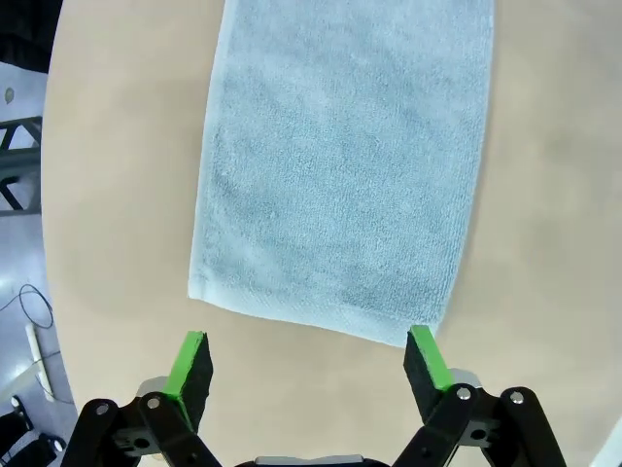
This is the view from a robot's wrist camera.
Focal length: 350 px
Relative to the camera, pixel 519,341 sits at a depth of 22.7 centimeters.
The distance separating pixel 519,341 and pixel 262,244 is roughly 20.3 centimeters.
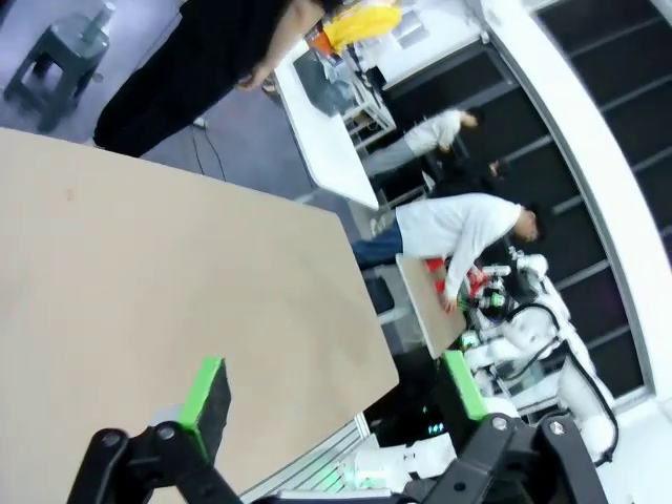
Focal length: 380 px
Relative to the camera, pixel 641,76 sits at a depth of 277.0 centimeters.
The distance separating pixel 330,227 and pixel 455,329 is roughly 161.7 centimeters.
